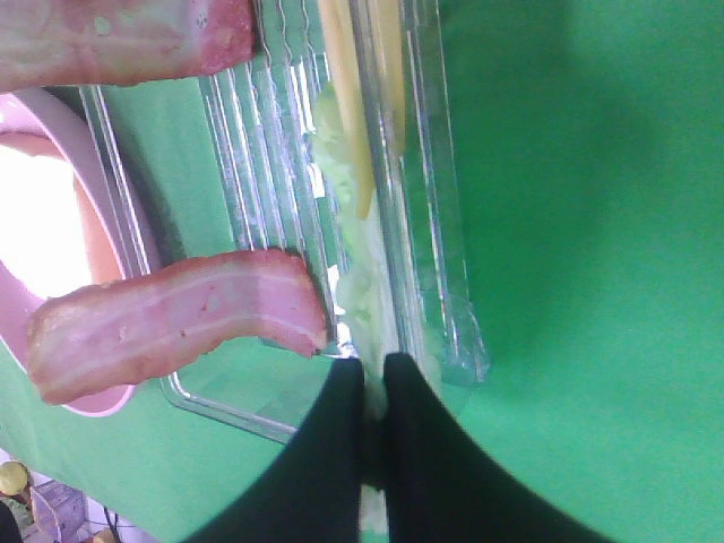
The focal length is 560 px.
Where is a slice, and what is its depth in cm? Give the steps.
Position in the image: (131, 330)
Opposite edges: (162, 269), (181, 366)
Size in pixels = √((181 − 162)² + (366 − 269)²) = 99 px
True size ≈ 4.3 cm
Distance from the camera = focal length × true size / size in pixels = 560 × 4.3 / 99 = 24.3 cm
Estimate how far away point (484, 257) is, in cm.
19.4
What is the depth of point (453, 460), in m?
0.078
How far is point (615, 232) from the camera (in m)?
0.167
